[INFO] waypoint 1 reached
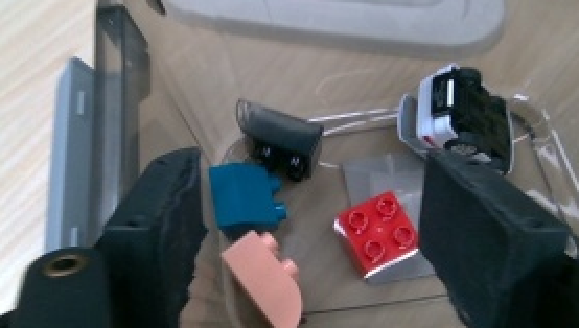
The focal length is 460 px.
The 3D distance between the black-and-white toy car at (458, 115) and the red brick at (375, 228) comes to 6.7 cm.
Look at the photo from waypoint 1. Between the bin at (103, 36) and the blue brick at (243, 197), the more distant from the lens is the blue brick.
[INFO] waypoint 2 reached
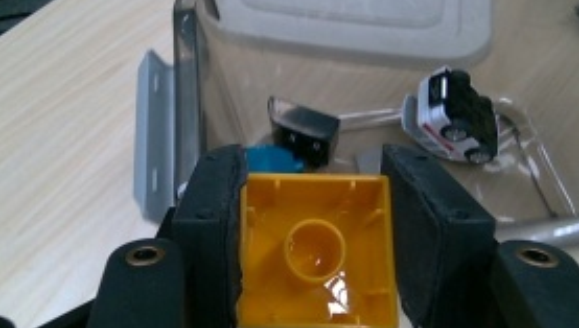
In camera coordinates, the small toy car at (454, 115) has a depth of 26.2 cm.
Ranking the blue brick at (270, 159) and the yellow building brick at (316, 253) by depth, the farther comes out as the blue brick.
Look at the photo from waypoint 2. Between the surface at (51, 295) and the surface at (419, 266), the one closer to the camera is the surface at (419, 266).
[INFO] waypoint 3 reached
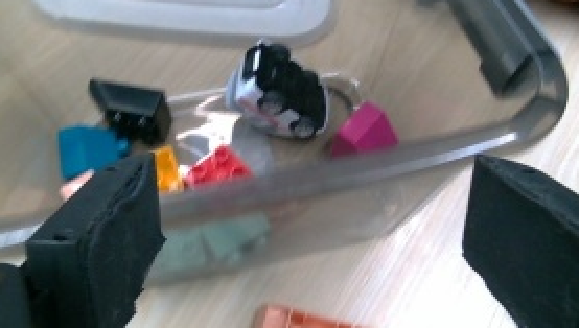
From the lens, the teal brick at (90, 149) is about 25.7 cm away.
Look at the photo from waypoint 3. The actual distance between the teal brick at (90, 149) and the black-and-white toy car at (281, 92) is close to 11.4 cm.
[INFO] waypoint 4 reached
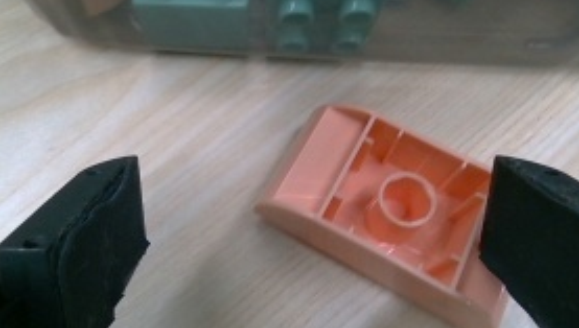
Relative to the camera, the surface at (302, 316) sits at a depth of 11.5 cm.
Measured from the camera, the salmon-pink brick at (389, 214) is 10.5 cm away.
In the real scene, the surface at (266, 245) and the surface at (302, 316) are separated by 2.0 cm, point to point.
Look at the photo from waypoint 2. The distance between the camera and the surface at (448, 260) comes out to 7.6 cm.
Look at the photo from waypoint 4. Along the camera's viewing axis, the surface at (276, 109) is 13.8 cm out.
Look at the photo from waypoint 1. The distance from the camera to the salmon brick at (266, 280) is 20.4 cm.
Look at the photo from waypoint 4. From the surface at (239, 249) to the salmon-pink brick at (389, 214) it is 4.1 cm.
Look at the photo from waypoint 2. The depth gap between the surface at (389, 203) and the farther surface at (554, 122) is 22.3 cm.
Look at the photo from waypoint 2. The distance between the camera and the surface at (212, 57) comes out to 22.9 cm.
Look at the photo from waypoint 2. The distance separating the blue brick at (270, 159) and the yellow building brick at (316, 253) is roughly 18.2 cm.
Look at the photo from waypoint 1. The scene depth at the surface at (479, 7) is 29.8 cm.
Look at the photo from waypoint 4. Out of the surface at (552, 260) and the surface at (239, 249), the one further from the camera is the surface at (239, 249).
